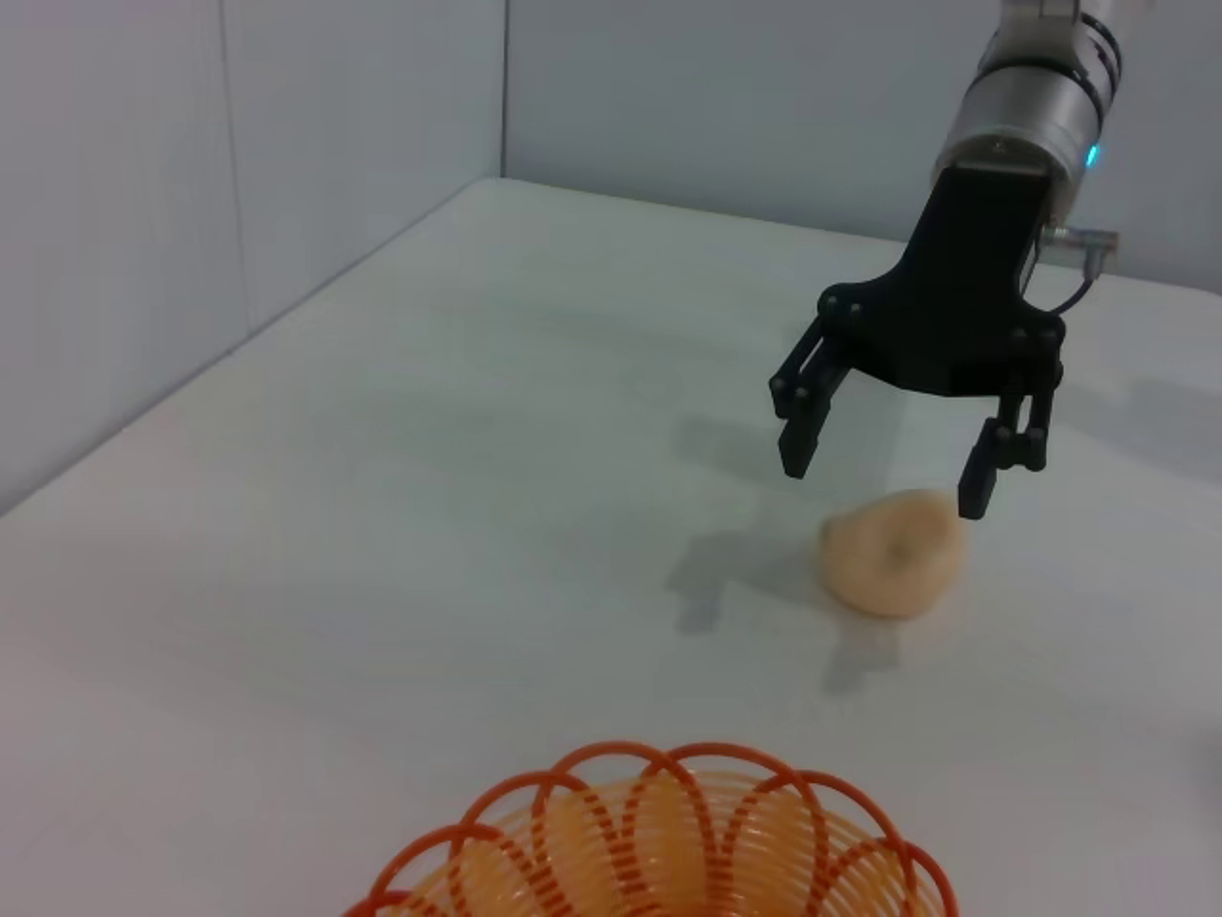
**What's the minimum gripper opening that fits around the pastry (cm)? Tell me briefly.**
In reality, the pastry is 6.4 centimeters wide.

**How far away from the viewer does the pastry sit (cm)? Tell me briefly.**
The depth of the pastry is 50.8 centimeters.

